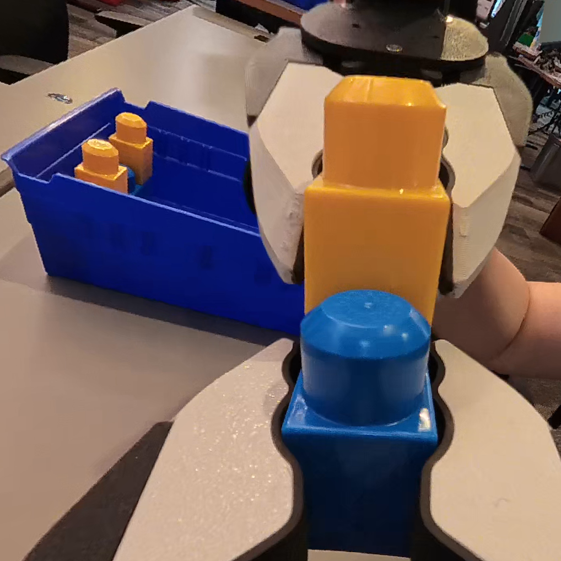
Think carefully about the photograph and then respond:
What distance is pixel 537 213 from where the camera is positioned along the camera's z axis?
3.313 meters

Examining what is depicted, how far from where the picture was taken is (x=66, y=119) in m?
0.459

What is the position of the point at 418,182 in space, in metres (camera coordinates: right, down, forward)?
(0.032, -0.021, 0.100)

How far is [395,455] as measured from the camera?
8.2cm

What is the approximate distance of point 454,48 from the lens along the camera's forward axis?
17.7cm

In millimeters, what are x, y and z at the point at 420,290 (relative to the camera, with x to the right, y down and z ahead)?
(35, 3, 104)

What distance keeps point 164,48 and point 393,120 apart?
1284 millimetres

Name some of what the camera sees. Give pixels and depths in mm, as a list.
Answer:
- blue bin [156,239]: 398 mm
- yellow block [376,210]: 101 mm
- blue block [359,444]: 83 mm

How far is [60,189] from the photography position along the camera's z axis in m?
0.383

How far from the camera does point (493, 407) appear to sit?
88 mm

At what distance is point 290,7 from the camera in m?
1.767

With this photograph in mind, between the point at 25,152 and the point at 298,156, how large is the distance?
1.096 feet

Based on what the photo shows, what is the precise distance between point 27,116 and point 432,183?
0.699 m

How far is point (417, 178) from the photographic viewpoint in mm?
100
